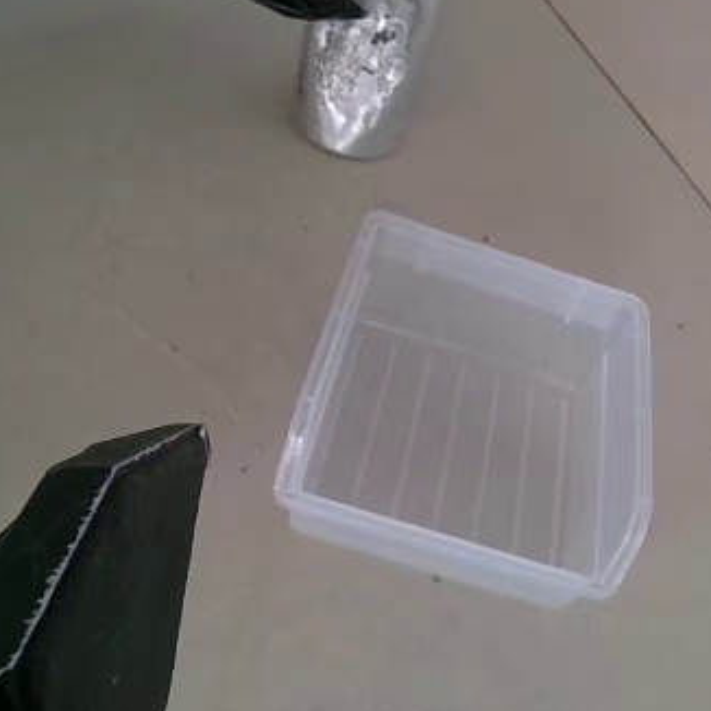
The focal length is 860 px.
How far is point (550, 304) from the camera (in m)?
0.305
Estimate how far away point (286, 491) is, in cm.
24.9
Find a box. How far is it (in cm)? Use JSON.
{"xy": [467, 408], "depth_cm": 30.5}
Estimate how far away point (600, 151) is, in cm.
44.1
